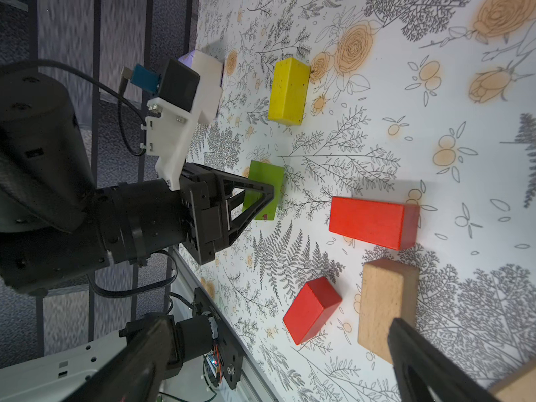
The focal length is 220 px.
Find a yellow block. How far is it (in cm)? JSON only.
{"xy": [284, 108], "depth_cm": 24.5}
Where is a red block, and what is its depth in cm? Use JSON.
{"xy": [318, 299], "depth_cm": 20.6}
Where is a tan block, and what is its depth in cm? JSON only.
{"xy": [389, 282], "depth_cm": 15.5}
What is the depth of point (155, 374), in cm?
8.5
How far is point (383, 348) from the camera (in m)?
0.158
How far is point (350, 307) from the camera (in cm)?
21.1
